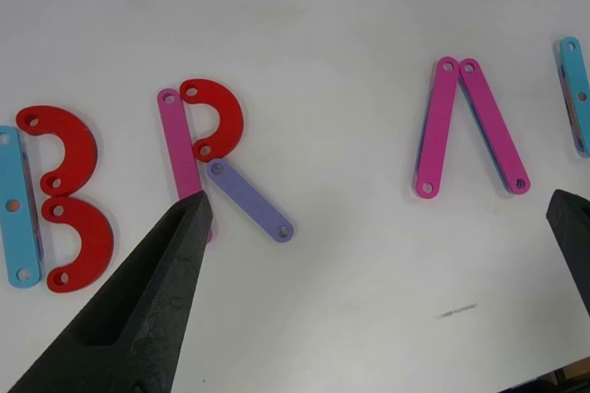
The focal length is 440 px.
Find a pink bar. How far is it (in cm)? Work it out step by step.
Pixel: (491, 121)
Edges: (464, 59), (522, 193)
Size in the image = sqrt((522 - 464)^2 + (193 - 59)^2) = 146 px
Actual size: about 13.3 cm
Distance = focal length * actual size / size in the image = 440 * 13.3 / 146 = 40.1 cm
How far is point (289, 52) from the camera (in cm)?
37.7
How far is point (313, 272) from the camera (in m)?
0.350
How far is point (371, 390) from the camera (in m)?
0.343
